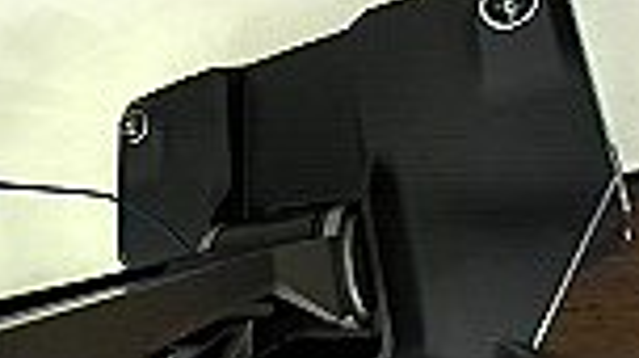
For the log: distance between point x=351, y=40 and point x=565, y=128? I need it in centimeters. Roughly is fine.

Roughly 25 centimeters.

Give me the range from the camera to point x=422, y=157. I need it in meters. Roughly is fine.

The camera is 0.41 meters from point x=422, y=157.

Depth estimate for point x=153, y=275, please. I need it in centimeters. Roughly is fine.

The camera is 22 centimeters from point x=153, y=275.

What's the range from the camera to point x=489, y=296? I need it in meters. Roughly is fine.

Its depth is about 0.37 meters.

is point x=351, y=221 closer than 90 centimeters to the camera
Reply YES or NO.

YES.

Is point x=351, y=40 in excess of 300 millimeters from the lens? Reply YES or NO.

YES.

